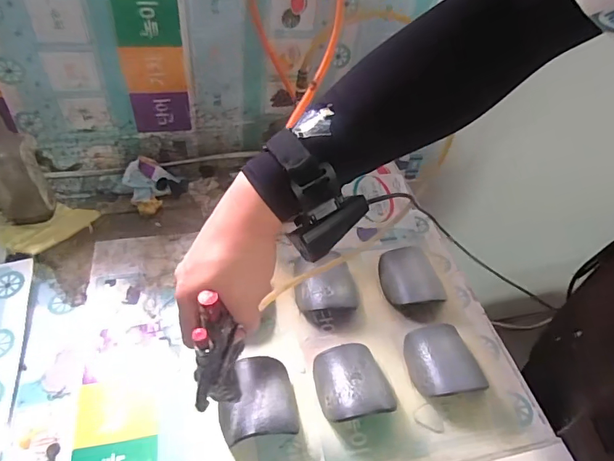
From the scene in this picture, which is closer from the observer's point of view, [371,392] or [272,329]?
[371,392]

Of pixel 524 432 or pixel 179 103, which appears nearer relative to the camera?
pixel 524 432

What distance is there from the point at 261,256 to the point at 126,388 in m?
0.294

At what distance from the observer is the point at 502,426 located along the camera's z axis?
0.518 meters

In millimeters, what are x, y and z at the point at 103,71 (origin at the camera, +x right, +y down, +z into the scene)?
(-298, -234, 654)

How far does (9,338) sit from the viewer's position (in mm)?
546

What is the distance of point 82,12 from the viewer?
0.601 m

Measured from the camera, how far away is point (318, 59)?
0.622 meters

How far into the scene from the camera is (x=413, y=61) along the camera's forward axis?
0.346 m

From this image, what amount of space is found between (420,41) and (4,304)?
1.910 ft

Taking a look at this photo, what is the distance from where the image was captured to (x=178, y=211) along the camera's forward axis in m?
0.727

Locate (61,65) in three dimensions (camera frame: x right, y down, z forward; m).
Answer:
(-0.350, -0.236, 0.637)

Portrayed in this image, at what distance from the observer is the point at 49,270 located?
2.087ft

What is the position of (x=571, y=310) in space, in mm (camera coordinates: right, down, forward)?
(339, 102, 571)

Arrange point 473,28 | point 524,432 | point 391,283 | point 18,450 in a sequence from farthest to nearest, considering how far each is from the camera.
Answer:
point 391,283 → point 524,432 → point 18,450 → point 473,28

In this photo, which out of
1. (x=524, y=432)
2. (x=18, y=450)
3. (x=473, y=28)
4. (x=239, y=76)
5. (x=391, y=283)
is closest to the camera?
(x=473, y=28)

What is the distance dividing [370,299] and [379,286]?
28mm

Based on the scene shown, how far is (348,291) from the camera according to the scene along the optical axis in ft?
1.960

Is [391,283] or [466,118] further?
[391,283]

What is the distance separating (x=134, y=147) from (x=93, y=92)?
0.356 feet

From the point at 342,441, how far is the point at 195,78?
0.552 m

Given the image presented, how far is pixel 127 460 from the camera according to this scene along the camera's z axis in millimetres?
465

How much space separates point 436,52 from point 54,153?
25.42 inches
